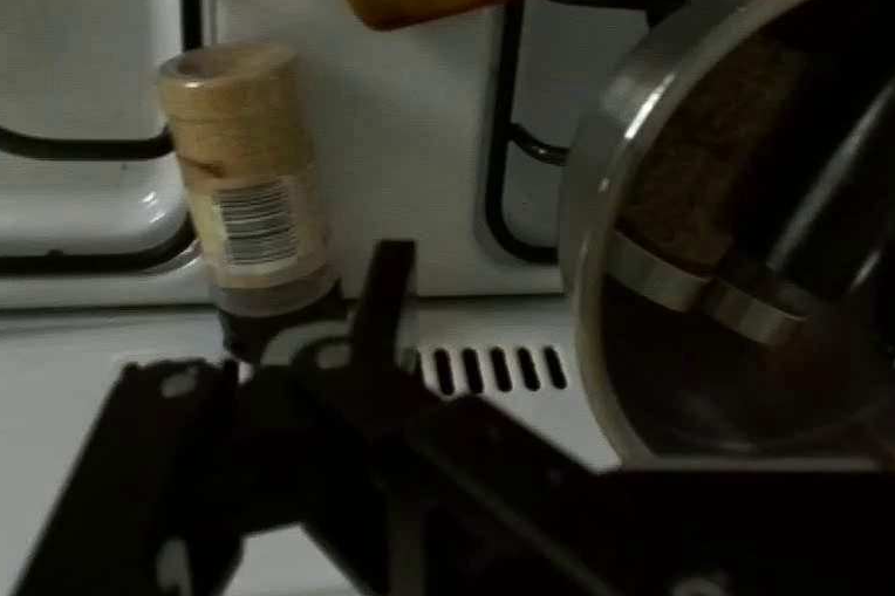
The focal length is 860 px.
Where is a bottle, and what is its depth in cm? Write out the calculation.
Location: (254, 187)
Opposite edges: (219, 44), (289, 314)
Size in pixels = √((289 - 219)² + (314 - 44)²) = 279 px
Physical size ≈ 9.1 cm
Distance from the camera = focal length × physical size / size in pixels = 860 × 9.1 / 279 = 28.1 cm
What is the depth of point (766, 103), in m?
0.27
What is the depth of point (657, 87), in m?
0.21
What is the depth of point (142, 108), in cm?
31.3
